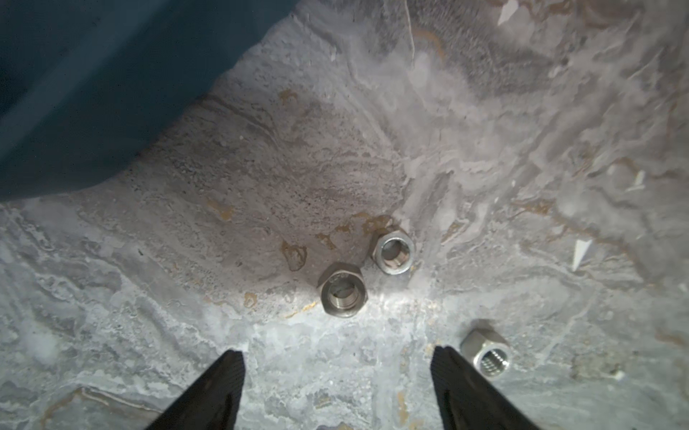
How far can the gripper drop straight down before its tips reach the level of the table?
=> 0.039 metres.
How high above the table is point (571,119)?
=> 0.000 metres.
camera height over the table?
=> 0.124 metres.
